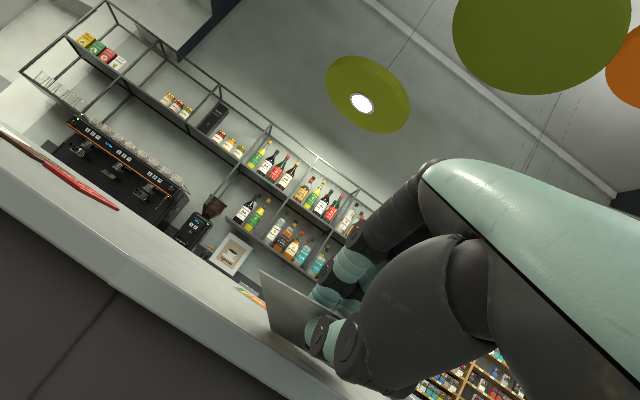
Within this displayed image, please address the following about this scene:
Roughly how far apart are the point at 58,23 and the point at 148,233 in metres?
4.527

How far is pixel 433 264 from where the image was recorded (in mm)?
76

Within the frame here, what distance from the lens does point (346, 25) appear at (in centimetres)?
352.2

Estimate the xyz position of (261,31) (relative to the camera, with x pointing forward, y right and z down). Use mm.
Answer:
(3283, -572, -1646)

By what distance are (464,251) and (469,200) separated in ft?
0.051

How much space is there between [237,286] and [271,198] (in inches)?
102.03

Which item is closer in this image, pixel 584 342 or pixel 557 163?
pixel 584 342

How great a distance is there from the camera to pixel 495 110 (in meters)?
3.764

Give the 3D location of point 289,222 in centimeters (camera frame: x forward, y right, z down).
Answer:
(299.5, -27.2, 20.1)

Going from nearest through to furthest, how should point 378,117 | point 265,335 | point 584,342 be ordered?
point 584,342, point 265,335, point 378,117

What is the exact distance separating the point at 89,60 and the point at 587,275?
140.97 inches

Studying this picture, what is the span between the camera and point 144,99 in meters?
2.827

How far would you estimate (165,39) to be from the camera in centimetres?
288.7

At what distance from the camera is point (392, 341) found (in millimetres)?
83

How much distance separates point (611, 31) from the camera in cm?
190.7

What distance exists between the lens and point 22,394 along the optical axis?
5.95 inches

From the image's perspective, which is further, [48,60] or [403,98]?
[48,60]

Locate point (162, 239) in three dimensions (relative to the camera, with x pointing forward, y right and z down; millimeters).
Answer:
(356, -167, 42)

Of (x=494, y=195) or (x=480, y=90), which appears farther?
(x=480, y=90)

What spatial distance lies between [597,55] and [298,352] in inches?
105.90

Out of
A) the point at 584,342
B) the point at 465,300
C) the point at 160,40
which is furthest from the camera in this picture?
the point at 160,40

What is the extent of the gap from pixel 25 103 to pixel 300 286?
8.993 feet

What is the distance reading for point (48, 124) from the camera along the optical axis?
2.696 m
